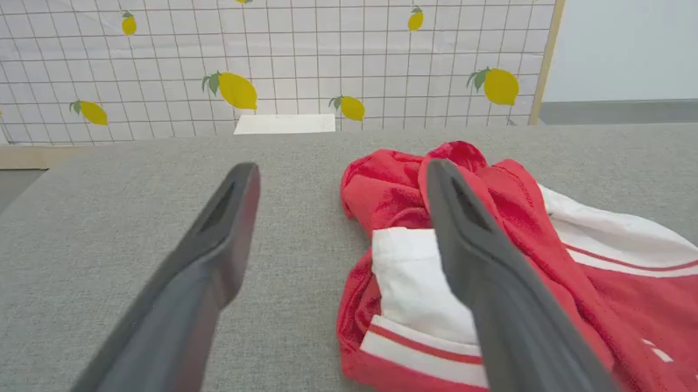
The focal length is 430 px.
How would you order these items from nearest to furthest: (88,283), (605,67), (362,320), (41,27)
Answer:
(362,320) → (88,283) → (41,27) → (605,67)

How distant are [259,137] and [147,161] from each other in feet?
0.37

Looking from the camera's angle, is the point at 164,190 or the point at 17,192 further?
the point at 17,192

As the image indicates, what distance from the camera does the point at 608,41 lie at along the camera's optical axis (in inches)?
42.25

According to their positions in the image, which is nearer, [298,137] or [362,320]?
[362,320]

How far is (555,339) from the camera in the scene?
6.7cm

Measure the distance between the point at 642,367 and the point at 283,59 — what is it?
808mm

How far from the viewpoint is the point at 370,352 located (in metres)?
0.21

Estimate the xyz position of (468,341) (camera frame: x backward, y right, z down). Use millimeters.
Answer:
(-207, 54, 66)

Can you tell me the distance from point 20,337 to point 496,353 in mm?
285

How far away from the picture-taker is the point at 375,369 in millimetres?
210

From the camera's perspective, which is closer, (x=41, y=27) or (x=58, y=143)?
(x=41, y=27)

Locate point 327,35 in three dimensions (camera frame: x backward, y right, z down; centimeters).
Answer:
(-84.3, -4.5, -33.1)

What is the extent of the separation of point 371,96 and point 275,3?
0.28 m

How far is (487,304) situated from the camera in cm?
7.7

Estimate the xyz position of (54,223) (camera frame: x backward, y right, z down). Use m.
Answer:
(-0.333, -0.238, 0.023)

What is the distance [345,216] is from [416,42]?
65.2cm

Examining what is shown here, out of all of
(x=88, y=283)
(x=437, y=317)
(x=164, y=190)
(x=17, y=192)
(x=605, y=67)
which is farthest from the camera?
(x=605, y=67)

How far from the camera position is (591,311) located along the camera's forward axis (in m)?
0.22

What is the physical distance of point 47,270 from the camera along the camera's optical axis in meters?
0.29

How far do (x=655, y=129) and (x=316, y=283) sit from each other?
16.49 inches

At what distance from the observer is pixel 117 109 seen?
913 millimetres

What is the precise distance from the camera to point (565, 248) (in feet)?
0.84
